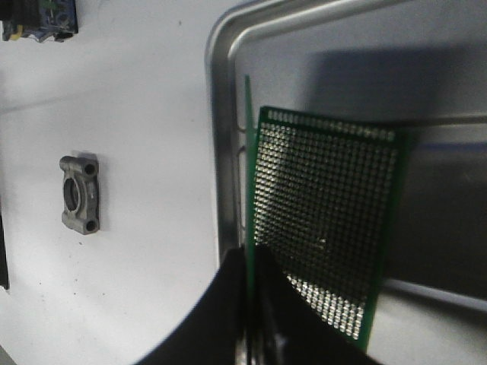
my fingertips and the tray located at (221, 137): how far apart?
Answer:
0.070 m
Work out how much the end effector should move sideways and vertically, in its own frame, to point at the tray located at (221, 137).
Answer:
left: 0.012 m, up: 0.028 m
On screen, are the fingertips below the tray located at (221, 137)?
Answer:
yes
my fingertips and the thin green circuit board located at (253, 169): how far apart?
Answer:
0.041 m
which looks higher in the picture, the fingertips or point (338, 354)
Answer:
the fingertips
